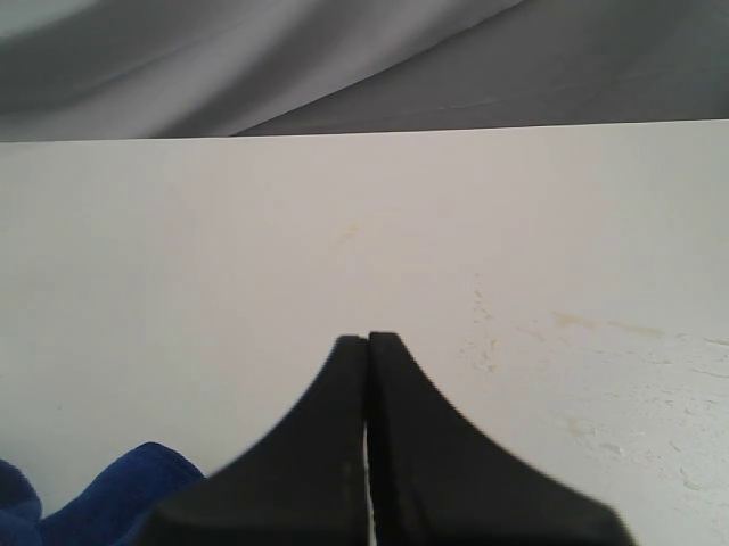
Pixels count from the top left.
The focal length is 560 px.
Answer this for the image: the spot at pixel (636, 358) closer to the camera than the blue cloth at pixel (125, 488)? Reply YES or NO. NO.
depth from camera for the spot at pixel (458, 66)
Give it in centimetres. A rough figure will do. 112 centimetres.
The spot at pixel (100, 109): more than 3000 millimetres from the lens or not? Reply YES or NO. NO.
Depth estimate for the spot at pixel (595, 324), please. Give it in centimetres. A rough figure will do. 38 centimetres.
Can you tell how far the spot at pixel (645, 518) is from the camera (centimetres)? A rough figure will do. 27 centimetres.
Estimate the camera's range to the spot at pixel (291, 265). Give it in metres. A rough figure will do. 0.46 metres.
